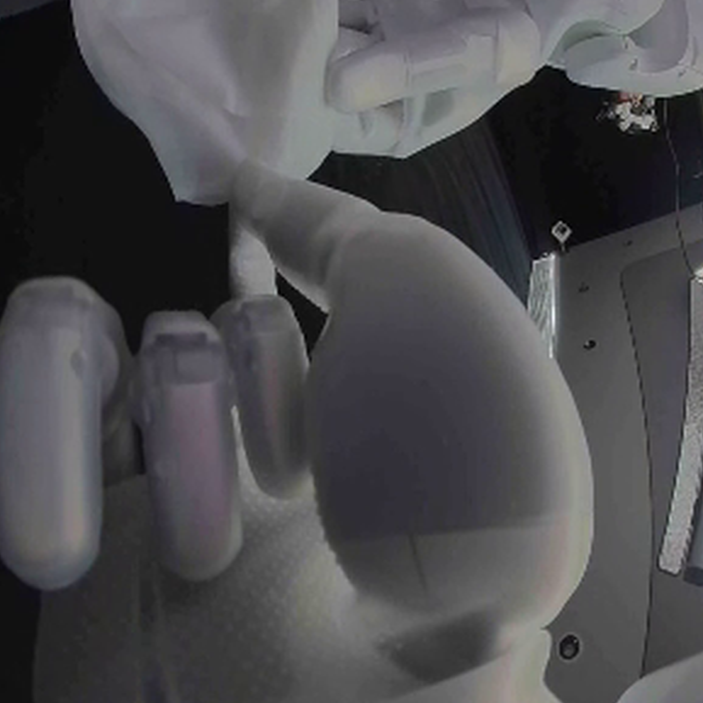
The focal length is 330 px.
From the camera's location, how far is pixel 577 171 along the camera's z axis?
217.3 cm

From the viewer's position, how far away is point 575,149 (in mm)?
2089

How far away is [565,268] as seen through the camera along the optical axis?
2383 mm

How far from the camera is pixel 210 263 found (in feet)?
1.930

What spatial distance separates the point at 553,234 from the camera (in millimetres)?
2538

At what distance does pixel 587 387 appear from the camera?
158.0 centimetres

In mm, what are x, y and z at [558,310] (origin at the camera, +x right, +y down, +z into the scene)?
(1492, -185, 2117)

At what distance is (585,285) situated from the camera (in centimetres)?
211.2

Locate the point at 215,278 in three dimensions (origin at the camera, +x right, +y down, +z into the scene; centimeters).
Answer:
(-26.5, -11.0, 59.5)

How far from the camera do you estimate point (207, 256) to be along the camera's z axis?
1.917ft

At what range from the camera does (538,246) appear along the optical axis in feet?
8.690

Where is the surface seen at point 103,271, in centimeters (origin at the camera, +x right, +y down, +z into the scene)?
(-40.9, -9.3, 43.6)
